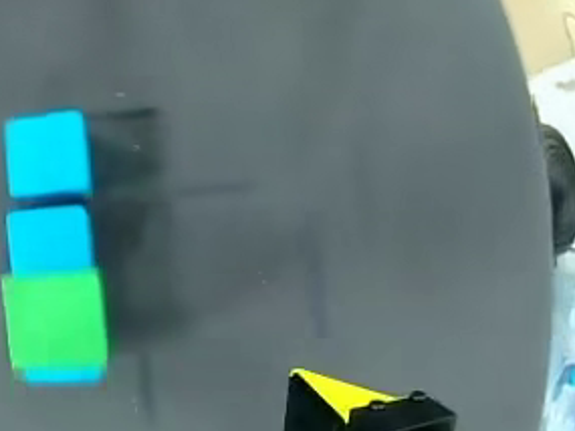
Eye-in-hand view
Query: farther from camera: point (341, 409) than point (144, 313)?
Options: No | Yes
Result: No
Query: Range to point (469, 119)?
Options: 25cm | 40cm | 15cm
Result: 25cm
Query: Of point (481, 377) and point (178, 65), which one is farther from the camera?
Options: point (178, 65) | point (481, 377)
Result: point (481, 377)
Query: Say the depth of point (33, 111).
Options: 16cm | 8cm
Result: 16cm
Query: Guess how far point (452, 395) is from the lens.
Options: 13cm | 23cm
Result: 23cm
